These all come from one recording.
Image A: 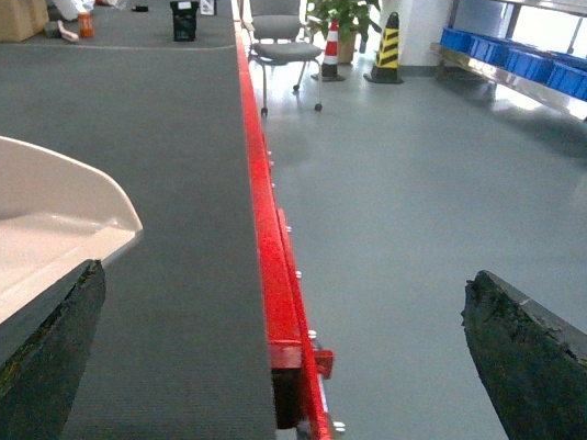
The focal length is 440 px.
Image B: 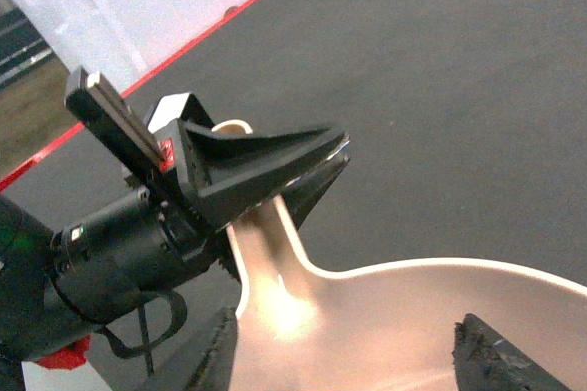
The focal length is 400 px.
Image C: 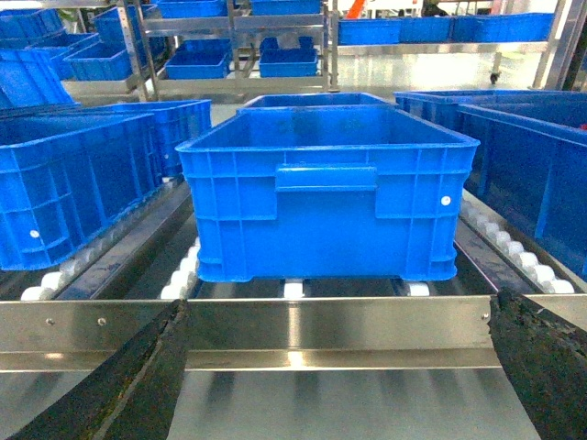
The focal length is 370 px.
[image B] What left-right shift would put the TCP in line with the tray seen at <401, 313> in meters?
right by 0.029
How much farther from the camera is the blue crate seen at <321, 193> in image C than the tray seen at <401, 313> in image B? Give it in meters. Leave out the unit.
0.215
